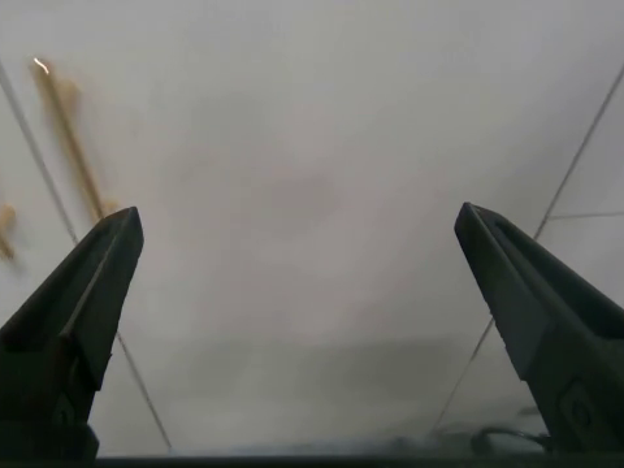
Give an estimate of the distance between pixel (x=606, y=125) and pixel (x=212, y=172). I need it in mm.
About 288 mm
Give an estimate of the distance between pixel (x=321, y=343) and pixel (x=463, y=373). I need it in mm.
About 222 mm
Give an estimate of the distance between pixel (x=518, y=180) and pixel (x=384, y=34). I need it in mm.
About 171 mm
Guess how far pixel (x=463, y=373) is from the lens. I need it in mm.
About 571 mm
